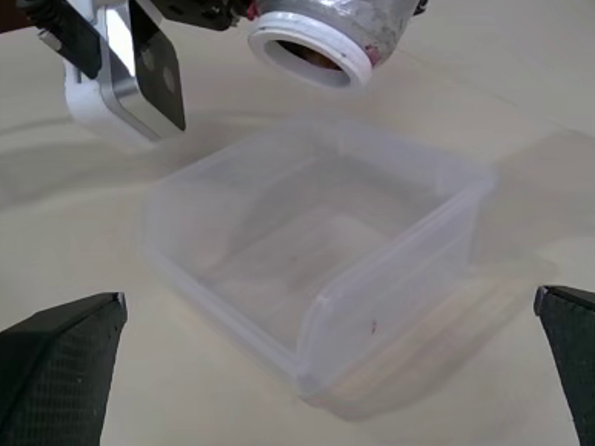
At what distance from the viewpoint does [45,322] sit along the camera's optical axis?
0.266ft

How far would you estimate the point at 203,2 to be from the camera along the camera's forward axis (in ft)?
0.772

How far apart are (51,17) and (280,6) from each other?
0.075 metres

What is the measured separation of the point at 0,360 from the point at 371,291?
0.161 meters

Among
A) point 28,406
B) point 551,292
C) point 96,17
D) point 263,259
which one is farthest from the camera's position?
point 263,259

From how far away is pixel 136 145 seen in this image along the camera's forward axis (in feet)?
0.767

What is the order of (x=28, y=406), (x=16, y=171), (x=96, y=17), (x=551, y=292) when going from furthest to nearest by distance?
(x=16, y=171)
(x=96, y=17)
(x=551, y=292)
(x=28, y=406)

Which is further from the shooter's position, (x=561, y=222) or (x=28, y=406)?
(x=561, y=222)

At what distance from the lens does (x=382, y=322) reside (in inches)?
9.44

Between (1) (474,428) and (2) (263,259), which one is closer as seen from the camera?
(1) (474,428)

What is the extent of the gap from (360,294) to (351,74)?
0.077m

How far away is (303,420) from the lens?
0.715ft

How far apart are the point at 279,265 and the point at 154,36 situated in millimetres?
116

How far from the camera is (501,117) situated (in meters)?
0.402

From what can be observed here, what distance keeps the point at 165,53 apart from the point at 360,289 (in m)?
0.118

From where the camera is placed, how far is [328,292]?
20.1cm

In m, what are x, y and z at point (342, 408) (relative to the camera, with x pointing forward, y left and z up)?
(0.222, -0.016, -0.068)

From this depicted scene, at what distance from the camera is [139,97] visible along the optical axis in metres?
0.210

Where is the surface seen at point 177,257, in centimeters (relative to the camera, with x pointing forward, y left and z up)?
(30.1, 5.9, -1.7)

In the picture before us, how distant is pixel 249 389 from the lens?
231mm

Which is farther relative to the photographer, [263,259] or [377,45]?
[263,259]

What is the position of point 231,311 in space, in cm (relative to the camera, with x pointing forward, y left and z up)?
(25.1, 2.7, -3.6)
